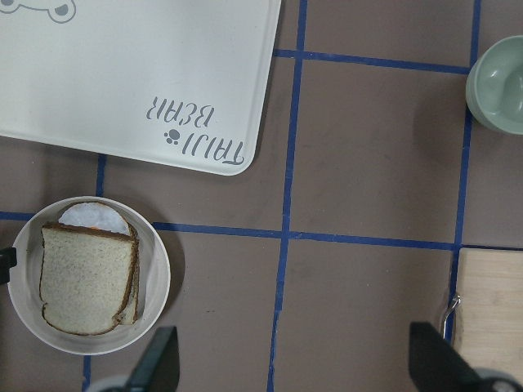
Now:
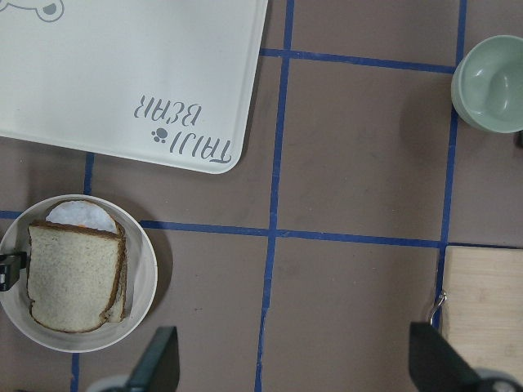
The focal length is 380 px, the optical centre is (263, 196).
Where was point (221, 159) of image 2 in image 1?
[233, 161]
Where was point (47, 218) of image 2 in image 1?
[60, 220]
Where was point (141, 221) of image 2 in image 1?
[154, 223]
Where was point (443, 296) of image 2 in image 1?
[457, 299]
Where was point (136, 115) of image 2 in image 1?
[148, 117]
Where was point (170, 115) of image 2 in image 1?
[182, 116]
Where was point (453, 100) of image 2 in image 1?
[468, 101]
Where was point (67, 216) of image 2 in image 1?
[80, 218]
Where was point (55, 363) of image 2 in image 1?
[67, 365]
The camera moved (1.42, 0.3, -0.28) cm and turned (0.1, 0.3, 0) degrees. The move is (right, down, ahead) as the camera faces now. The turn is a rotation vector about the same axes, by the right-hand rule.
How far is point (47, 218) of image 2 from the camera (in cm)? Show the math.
In image 1: (60, 220)
Lens distortion: small
Without the rotation = (60, 220) rotated by (-0.1, -0.3, 0) degrees = (57, 221)
Shift in x = 57 - 47 = 10 px
Pixels from centre = 57 - 263 = -206 px
Depth = (focal length * move right - pixels from centre * move ahead) / shift = (380 * 1.42 - (-206) * (-0.28)) / 10 = (539.6 - 57.68) / 10 = 481.92 / 10 = 48.2 cm
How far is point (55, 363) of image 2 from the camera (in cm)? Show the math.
In image 1: (67, 365)
Lens distortion: small
Without the rotation = (67, 365) rotated by (-0.1, -0.3, 0) degrees = (64, 366)
Shift in x = 64 - 55 = 9 px, too small to triangulate
Estimated depth ≈ 50.3 cm
